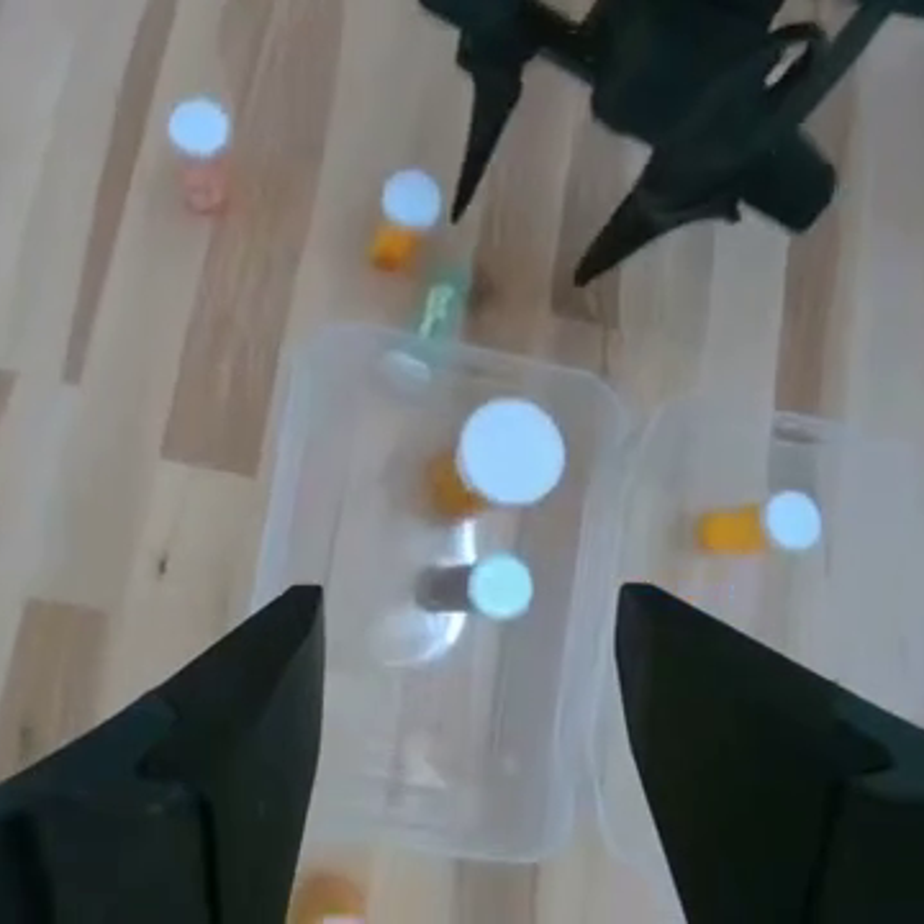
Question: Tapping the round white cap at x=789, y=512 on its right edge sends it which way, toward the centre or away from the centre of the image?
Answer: toward the centre

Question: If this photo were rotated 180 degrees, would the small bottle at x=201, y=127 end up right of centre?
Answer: yes

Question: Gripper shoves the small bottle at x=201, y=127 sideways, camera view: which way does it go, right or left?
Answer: left

